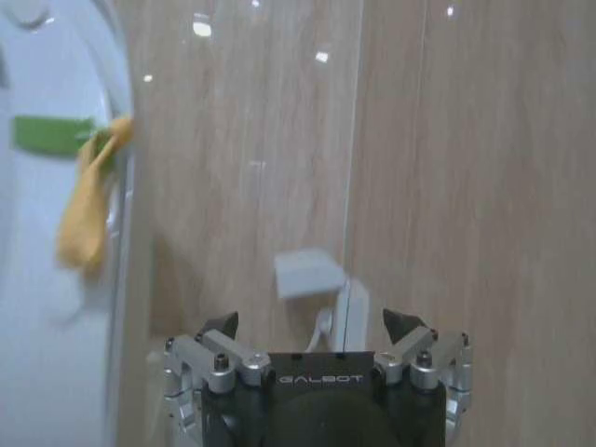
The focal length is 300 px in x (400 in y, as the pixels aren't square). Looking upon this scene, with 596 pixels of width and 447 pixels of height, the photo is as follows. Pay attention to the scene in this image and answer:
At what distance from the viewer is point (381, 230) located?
1.500 feet

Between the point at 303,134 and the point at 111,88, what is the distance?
342 mm

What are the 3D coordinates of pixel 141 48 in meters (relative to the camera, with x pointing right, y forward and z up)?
(-0.290, 0.537, 0.236)

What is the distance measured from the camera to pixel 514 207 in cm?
22.2

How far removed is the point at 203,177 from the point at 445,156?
15.83 inches

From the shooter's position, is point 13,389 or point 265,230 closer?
point 13,389

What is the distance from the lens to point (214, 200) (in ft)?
1.786

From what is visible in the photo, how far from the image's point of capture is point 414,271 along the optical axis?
1.167 feet

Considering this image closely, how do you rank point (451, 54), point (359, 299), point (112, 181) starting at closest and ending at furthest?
point (112, 181) < point (451, 54) < point (359, 299)

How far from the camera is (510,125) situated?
0.230 meters

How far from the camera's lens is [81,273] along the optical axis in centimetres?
22.3

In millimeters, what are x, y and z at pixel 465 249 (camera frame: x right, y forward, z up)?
(150, 273, -17)

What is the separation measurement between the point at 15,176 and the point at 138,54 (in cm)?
36.1

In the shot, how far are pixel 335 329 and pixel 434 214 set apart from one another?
24.3cm

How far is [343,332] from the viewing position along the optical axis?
0.495 metres

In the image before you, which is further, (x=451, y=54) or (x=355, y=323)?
(x=355, y=323)

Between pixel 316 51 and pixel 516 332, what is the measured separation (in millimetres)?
488

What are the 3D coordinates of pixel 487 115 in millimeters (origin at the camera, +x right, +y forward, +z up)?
(159, 256, 70)

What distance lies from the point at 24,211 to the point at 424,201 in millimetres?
380

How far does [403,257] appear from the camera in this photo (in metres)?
0.385

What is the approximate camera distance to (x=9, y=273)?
8.66 inches

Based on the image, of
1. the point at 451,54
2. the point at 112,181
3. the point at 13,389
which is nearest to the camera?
the point at 13,389

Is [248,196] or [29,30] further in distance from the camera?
[248,196]
